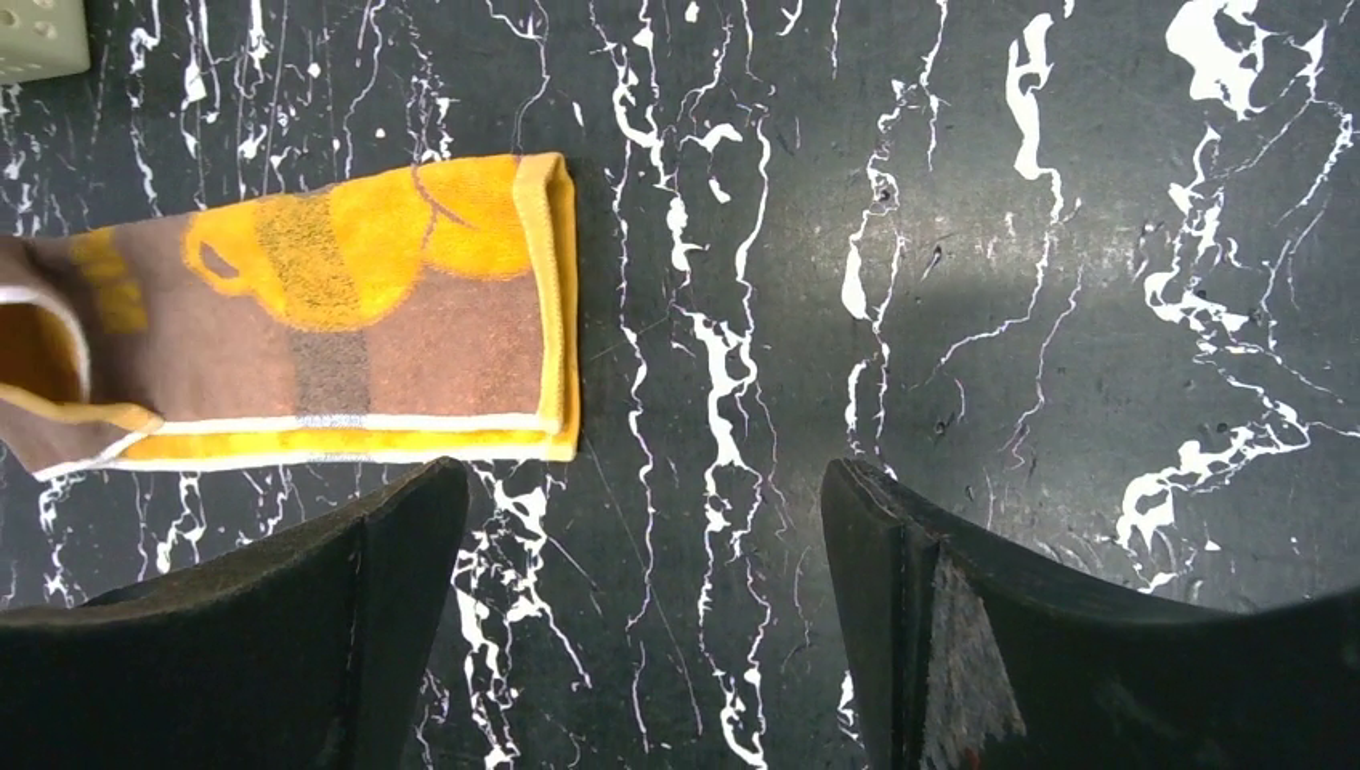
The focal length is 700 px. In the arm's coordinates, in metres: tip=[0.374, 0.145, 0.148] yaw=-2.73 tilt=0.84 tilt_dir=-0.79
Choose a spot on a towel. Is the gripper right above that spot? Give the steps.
Towel: at (337, 321)
Where the gripper would land: (779, 401)
Gap right in the image: about -0.211 m
Gap up in the image: about 0.031 m
Image right, in the arm's axes = (cos(yaw), sin(yaw)) = (cos(-2.73), sin(-2.73)) = (-0.916, -0.400)
Image up, in the arm's axes = (-sin(yaw), cos(yaw)) = (0.400, -0.916)
Move = gap right * image right + gap up * image up = -0.211 * (-0.916, -0.400) + 0.031 * (0.400, -0.916) = (0.206, 0.056) m
Target = tip + move = (0.374, 0.145) + (0.206, 0.056) = (0.580, 0.201) m
Distance to move = sqrt(0.206^2 + 0.056^2) = 0.213 m
Lined up (within 0.02 m)? 0.213 >= 0.02, so no
